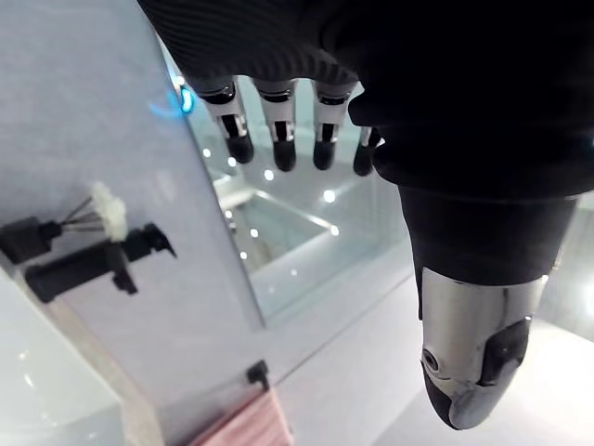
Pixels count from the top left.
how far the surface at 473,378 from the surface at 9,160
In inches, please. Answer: Approx. 21.0 in.
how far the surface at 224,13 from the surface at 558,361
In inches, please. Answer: Approx. 71.1 in.
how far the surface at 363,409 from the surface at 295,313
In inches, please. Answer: Approx. 24.0 in.
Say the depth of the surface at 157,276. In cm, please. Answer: Approx. 51.9 cm.
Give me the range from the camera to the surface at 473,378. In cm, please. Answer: Approx. 7.7 cm.
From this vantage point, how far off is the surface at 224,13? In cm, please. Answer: Approx. 5.3 cm.
